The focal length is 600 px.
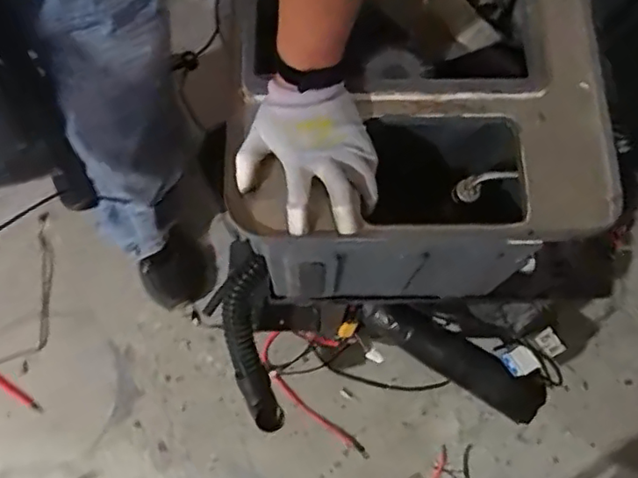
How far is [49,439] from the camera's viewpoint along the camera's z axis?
1058 millimetres

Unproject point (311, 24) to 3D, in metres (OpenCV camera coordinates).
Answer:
(-0.005, -0.159, 0.445)

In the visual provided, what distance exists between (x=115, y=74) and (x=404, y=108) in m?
0.29

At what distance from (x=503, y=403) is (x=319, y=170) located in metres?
0.53

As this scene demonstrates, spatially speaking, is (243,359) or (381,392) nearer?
(243,359)

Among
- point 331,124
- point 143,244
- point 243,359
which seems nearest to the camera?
point 331,124

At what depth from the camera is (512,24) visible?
0.72m

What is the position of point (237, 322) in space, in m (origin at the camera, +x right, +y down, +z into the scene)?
(-0.123, 0.125, 0.905)

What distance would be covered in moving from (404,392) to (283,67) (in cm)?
74.3

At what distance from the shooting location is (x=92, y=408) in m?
1.08

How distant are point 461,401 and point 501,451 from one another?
107 millimetres

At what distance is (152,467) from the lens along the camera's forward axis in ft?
3.44

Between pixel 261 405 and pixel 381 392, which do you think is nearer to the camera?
pixel 261 405

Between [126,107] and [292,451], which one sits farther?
[292,451]

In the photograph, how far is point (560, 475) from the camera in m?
1.05

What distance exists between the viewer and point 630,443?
1.06m

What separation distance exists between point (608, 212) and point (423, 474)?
67.9 centimetres

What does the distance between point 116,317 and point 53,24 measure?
70.8 centimetres

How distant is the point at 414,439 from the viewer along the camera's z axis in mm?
1088

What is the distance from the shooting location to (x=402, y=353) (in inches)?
43.57

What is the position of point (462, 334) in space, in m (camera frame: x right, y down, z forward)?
(0.221, 0.147, 0.928)

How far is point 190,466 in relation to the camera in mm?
1056

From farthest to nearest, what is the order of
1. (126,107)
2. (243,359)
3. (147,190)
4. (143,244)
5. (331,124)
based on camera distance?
(143,244)
(243,359)
(147,190)
(126,107)
(331,124)
